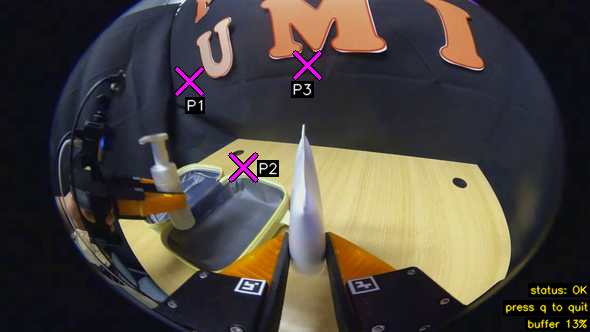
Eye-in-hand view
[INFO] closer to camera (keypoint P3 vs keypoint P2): keypoint P3
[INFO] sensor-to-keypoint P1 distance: 674 millimetres
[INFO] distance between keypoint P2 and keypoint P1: 616 millimetres
